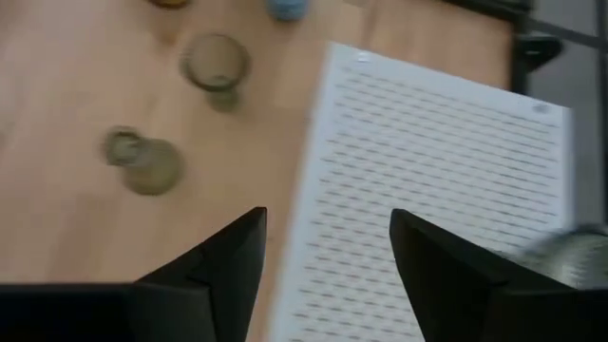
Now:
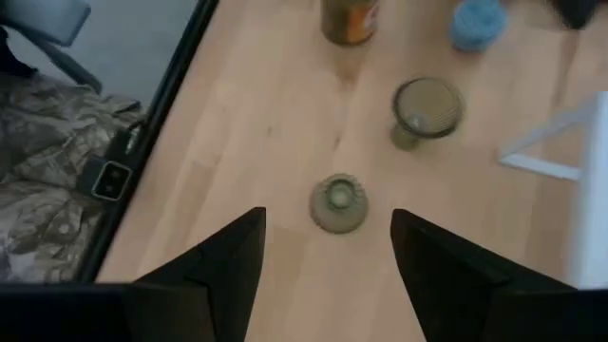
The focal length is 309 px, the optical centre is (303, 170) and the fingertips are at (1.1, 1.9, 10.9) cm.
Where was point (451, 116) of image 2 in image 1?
[239, 68]
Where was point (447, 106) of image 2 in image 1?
[236, 61]
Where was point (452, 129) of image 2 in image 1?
[240, 80]
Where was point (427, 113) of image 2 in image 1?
[227, 71]
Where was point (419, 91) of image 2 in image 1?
[209, 47]
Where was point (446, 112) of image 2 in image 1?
[237, 66]
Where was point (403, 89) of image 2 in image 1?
[193, 45]
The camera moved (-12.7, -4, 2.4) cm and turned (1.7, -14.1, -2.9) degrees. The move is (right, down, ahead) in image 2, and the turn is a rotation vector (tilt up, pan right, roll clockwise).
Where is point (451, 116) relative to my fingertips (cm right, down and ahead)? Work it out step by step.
In image 1: (239, 68)
Lens distortion: small
Corrected for the turn = (239, 68) rotated by (-1.7, 14.1, 2.9) degrees = (321, 79)
Shift in x = 321 − 451 = -130 px
Pixels from centre = 321 − 303 = 18 px
Depth = (focal length × move right − pixels from centre × move ahead) ÷ shift = (309 × (-12.7) − 18 × 2.4) ÷ (-130) = (-3924.3 − 43.2) ÷ (-130) = -3967.5 ÷ (-130) = 30.5 cm
Right of the camera ≈ 14.8 cm
Down from the camera ≈ -5.4 cm
From the fingertips = (right, down, depth) − fingertips = (14.8, -5.4, 30.5) − (1.1, 1.9, 10.9) = (13.7, -7.3, 19.6) cm
Would the fingertips close on that exact spot? no
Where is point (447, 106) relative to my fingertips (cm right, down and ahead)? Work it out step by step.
In image 1: (236, 61)
Lens distortion: small
Corrected for the turn = (236, 61) rotated by (-1.7, 14.1, 2.9) degrees = (318, 72)
Shift in x = 318 − 447 = -129 px
Pixels from centre = 318 − 303 = 15 px
Depth = (focal length × move right − pixels from centre × move ahead) ÷ shift = (309 × (-12.7) − 15 × 2.4) ÷ (-129) = (-3924.3 − 36) ÷ (-129) = -3960.3 ÷ (-129) = 30.7 cm
Right of the camera ≈ 14.5 cm
Down from the camera ≈ -6.4 cm
From the fingertips = (right, down, depth) − fingertips = (14.5, -6.4, 30.7) − (1.1, 1.9, 10.9) = (13.4, -8.3, 19.8) cm
Would the fingertips close on that exact spot? no
